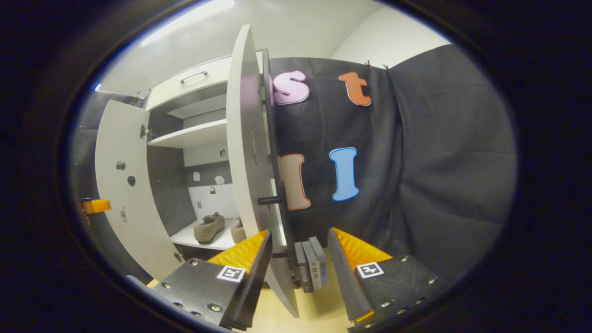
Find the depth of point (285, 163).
about 70.5 centimeters
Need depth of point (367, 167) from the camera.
about 76.8 centimeters
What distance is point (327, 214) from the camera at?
about 76.7 centimeters
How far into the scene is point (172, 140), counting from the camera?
about 42.6 centimeters
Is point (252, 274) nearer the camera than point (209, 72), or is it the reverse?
point (252, 274)
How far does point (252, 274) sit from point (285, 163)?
about 64.5 centimeters
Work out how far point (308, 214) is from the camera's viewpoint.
about 75.2 centimeters
